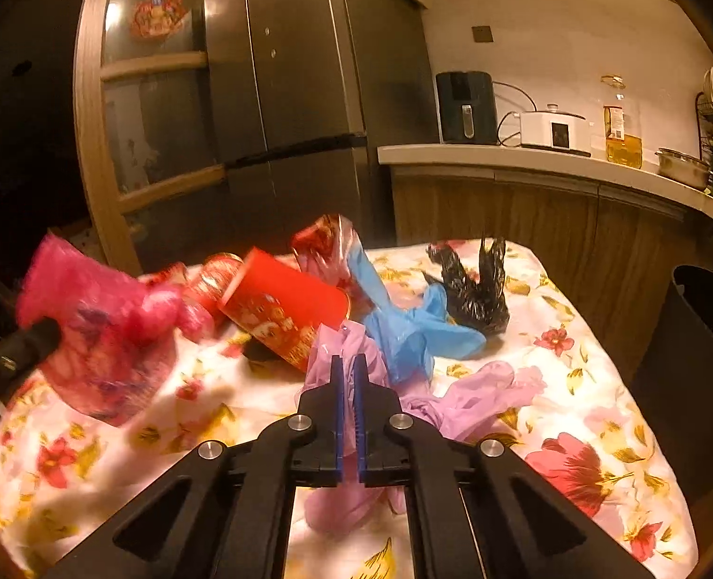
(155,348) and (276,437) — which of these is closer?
(276,437)

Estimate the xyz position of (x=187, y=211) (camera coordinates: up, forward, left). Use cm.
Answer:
(34.4, 108.0, 72.9)

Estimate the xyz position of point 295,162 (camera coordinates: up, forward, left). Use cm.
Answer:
(40.3, 84.5, 18.9)

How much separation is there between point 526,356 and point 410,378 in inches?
4.90

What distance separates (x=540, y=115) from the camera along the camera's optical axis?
0.66 meters

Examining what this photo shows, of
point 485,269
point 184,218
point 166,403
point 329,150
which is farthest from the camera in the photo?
point 184,218

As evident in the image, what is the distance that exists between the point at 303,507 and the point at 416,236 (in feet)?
2.75

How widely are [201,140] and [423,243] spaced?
1.08m

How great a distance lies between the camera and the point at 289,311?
0.19m

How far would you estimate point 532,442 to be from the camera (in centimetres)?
14.0

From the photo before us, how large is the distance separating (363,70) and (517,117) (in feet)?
1.87

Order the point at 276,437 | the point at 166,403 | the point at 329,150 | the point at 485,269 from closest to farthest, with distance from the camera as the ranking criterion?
the point at 276,437, the point at 166,403, the point at 485,269, the point at 329,150

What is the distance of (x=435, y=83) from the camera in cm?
105.9

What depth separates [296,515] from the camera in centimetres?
12.0

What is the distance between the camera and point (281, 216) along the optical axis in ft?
3.29

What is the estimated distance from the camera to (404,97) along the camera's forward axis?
2.852 feet

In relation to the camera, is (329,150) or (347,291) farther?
(329,150)

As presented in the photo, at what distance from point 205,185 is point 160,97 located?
48.4cm

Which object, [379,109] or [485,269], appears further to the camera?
[379,109]

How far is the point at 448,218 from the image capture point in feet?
2.59

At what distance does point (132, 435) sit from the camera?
0.514 feet

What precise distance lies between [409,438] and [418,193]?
826mm

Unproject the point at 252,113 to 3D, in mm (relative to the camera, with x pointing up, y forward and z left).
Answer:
(628, 847, 363)
